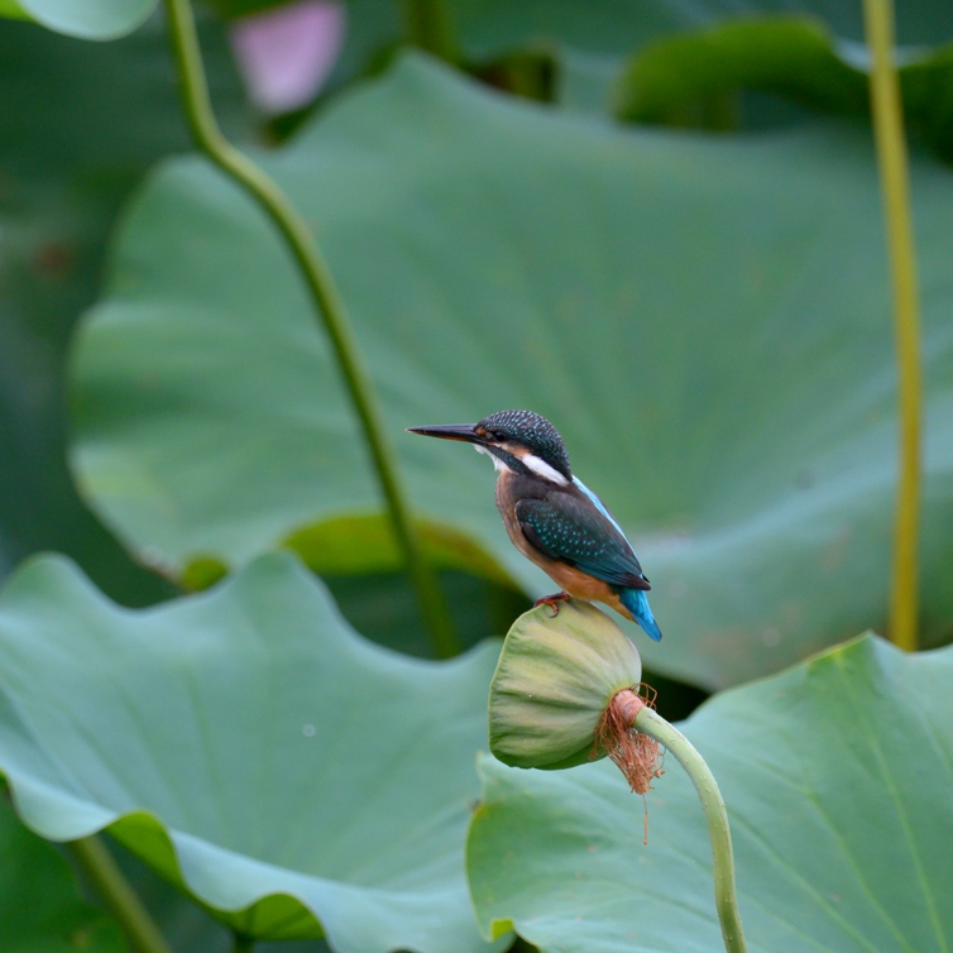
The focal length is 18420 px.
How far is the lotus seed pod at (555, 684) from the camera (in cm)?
801.6
